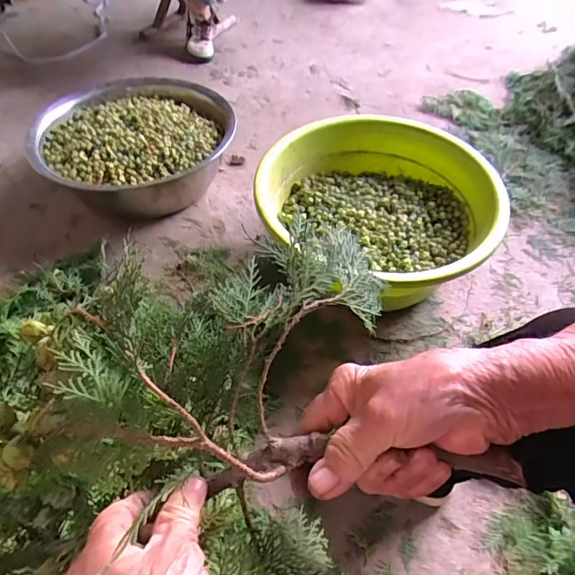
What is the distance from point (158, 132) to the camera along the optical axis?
3.254 ft

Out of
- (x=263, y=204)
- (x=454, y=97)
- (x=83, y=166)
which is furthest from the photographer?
(x=454, y=97)

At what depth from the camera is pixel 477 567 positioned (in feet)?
2.001

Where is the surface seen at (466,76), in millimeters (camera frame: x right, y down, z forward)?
(580, -684, 1455)

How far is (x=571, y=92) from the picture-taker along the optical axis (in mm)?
1199

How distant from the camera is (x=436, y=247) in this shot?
2.750 feet

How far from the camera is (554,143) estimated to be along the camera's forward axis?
1.140 metres

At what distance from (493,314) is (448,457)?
68.7 centimetres

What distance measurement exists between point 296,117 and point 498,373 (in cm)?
116.9

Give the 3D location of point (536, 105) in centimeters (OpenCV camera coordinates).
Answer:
(70.1, -51.1, 126.0)

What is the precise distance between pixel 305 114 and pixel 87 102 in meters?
0.589

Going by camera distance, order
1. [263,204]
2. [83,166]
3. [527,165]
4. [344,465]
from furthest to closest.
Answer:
[527,165], [83,166], [263,204], [344,465]

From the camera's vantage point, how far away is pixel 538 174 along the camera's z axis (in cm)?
110.2

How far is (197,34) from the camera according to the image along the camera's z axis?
4.649ft

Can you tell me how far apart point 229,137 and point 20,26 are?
3.982 feet

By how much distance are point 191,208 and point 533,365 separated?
0.899 meters

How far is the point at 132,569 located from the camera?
0.215 meters

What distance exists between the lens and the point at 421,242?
2.776ft

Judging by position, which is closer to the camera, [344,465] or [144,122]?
[344,465]

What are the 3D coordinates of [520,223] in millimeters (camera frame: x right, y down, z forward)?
(532, -147, 1024)

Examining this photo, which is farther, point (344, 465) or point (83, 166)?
point (83, 166)

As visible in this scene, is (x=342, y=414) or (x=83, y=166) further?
(x=83, y=166)

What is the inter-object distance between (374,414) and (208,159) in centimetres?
82.7
